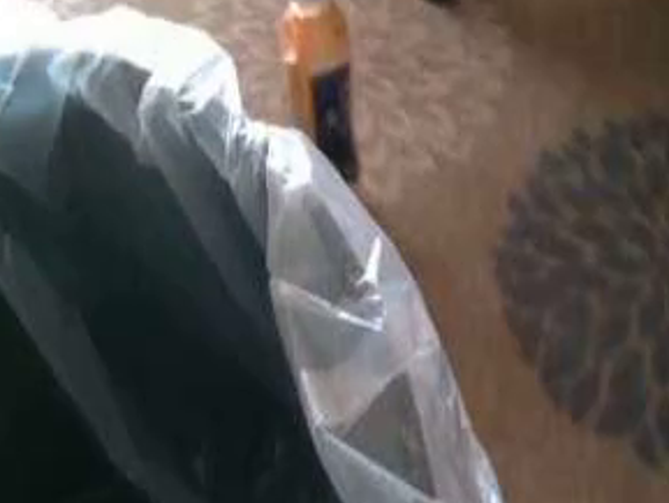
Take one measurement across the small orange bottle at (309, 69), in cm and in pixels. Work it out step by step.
Real size ≈ 5.2 cm
Edges: (287, 71), (347, 66)
Size in the image = √((347 − 287)² + (71 − 66)²) = 60 px
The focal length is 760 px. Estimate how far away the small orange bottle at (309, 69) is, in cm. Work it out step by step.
Depth = focal length × real size ÷ size in the image = 760 × 5.2 ÷ 60 = 65.9 cm
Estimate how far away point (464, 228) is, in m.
0.769
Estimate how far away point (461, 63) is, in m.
0.916
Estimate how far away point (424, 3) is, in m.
0.993
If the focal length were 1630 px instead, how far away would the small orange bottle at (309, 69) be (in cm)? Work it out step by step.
Depth = focal length × real size ÷ size in the image = 1630 × 5.2 ÷ 60 = 141.3 cm
